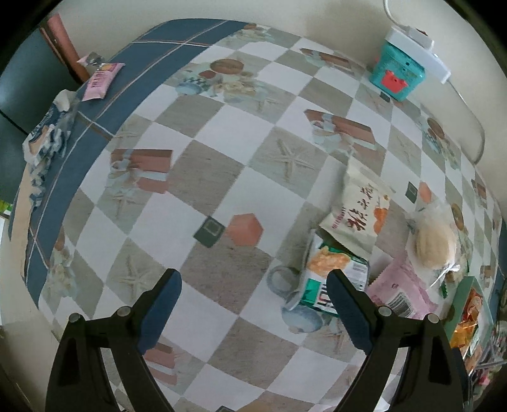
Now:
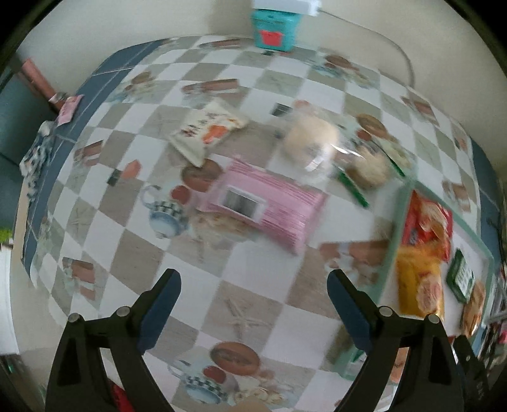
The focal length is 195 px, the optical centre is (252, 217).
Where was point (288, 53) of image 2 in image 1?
[400, 104]
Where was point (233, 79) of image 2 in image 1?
[367, 127]
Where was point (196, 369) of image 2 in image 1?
out of view
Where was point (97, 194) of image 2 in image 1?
[174, 250]
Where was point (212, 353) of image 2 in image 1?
out of view
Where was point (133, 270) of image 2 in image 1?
[249, 364]
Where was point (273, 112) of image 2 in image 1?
[408, 195]
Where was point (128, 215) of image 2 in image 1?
[244, 301]
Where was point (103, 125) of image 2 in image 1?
[170, 124]
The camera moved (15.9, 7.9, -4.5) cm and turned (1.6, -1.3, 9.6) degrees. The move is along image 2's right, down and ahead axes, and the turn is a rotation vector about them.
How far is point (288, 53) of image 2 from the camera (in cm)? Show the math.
Same point in image 1: (400, 104)
Lens distortion: too large to triangulate
Estimated depth ≈ 26.3 cm
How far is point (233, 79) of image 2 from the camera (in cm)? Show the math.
Same point in image 1: (367, 127)
Lens distortion: too large to triangulate
Estimated depth ≈ 24.5 cm
